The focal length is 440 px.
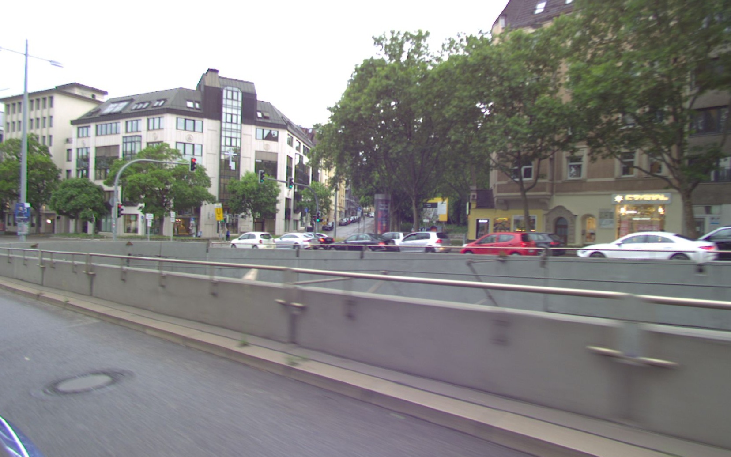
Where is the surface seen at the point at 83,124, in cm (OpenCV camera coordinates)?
(-4669, -1679, 7297)

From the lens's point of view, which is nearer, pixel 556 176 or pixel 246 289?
pixel 246 289

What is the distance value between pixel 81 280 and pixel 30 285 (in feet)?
12.7

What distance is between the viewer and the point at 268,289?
63.8ft

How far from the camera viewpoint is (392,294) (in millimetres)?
15209

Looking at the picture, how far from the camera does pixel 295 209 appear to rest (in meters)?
78.6

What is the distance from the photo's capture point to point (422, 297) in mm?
14520

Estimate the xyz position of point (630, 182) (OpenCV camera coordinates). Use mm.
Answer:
(18405, -3114, 30484)

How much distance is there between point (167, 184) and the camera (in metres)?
58.8

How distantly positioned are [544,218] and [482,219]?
17.3 ft

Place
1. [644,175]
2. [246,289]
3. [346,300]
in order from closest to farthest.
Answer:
[346,300]
[246,289]
[644,175]

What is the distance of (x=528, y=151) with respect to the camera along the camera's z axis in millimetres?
28095

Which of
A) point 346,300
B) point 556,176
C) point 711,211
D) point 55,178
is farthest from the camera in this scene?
point 55,178

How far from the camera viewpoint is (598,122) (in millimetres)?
23138

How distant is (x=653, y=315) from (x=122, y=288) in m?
11.7

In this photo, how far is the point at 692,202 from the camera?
2419cm

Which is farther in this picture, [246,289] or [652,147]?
[652,147]

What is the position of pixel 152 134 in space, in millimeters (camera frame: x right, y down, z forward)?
(-31703, -13588, 65724)

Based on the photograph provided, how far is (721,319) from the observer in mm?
9681

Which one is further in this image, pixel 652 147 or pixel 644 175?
pixel 644 175

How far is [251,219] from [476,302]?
179 ft

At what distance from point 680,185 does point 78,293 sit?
29.1 m

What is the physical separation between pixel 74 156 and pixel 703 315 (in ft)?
285
